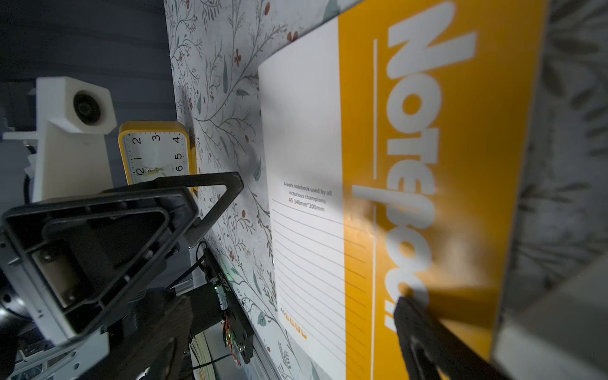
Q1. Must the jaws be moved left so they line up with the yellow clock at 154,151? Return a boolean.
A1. true

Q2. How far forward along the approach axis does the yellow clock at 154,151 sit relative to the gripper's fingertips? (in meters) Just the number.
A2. 0.274

